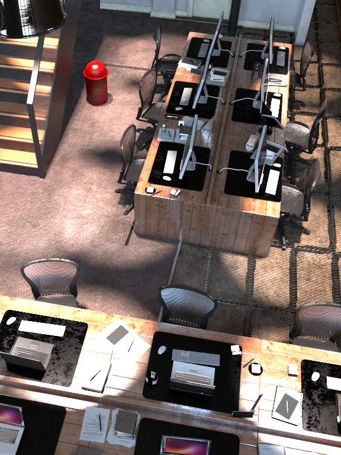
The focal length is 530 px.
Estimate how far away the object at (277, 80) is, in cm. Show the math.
Opposite edges: (268, 79), (287, 80)
Actual span: about 30.3 cm
Span in pixels = sqrt((287 - 268)^2 + (80 - 79)^2) = 19 px
Distance from the camera = focal length * actual span / span in pixels = 530 * 30.3 / 19 = 845.2 cm
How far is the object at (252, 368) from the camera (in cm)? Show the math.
Opposite edges: (249, 360), (260, 374)
Actual span: about 16.3 cm
Span in pixels = sqrt((260 - 249)^2 + (374 - 360)^2) = 18 px
Distance from the camera = focal length * actual span / span in pixels = 530 * 16.3 / 18 = 479.9 cm
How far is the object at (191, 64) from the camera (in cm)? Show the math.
Opposite edges: (179, 61), (199, 66)
Actual span: about 32.8 cm
Span in pixels = sqrt((199 - 179)^2 + (66 - 61)^2) = 21 px
Distance from the camera = focal length * actual span / span in pixels = 530 * 32.8 / 21 = 827.8 cm
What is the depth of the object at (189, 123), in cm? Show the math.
Opposite edges: (182, 118), (202, 125)
Actual span: about 30.4 cm
Span in pixels = sqrt((202 - 182)^2 + (125 - 118)^2) = 21 px
Distance from the camera = focal length * actual span / span in pixels = 530 * 30.4 / 21 = 767.2 cm
